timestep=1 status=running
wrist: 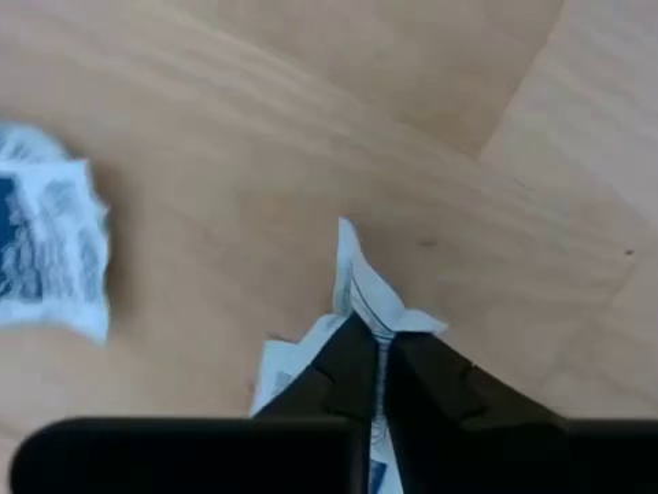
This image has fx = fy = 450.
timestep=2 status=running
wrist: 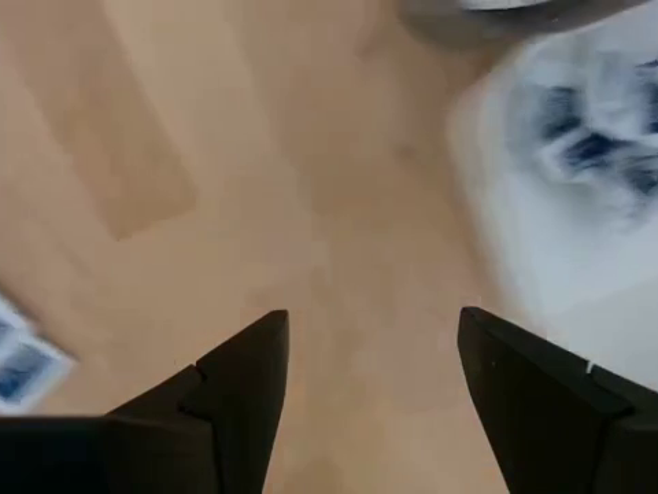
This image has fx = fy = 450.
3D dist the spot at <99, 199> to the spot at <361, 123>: 5.0 inches
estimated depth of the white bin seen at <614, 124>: 7.9 inches
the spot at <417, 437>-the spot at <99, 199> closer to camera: The spot at <99, 199>
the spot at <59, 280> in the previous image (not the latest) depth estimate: 4.8 inches
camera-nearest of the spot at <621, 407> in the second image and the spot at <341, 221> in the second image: The spot at <621, 407> in the second image
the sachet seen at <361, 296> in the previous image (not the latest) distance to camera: 4.2 inches
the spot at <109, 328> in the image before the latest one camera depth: 5.0 inches
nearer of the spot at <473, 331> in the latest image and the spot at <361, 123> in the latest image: The spot at <473, 331> in the latest image
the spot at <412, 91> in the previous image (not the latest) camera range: 3.9 inches
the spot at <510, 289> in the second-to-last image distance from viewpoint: 4.2 inches
